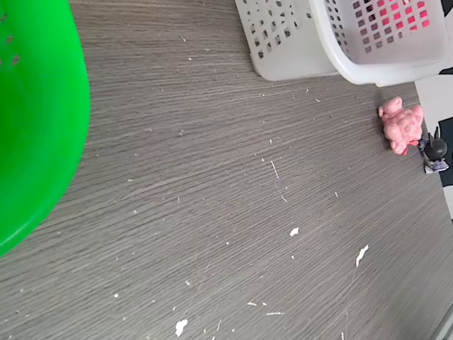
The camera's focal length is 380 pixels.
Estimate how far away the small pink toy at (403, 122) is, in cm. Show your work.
Real size: about 6.4 cm
Edges: (392, 100), (415, 144)
Apparent size = sqrt((415 - 392)^2 + (144 - 100)^2) = 50 px
Distance = focal length * real size / apparent size = 380 * 6.4 / 50 = 48.6 cm
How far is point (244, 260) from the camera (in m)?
0.310
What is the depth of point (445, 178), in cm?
70.7
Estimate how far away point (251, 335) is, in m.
0.303
